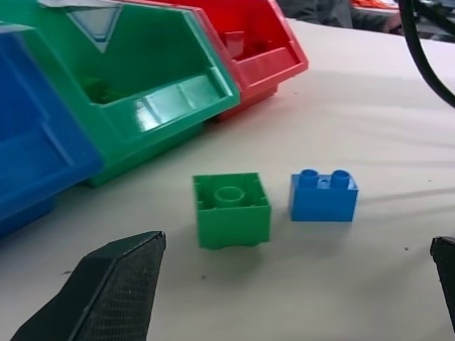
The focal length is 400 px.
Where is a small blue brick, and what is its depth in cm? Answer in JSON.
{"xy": [325, 196], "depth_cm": 19.3}
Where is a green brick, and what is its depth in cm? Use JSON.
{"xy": [231, 209], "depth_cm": 16.4}
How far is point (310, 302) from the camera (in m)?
0.153
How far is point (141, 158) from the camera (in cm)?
23.8
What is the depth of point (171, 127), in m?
0.219
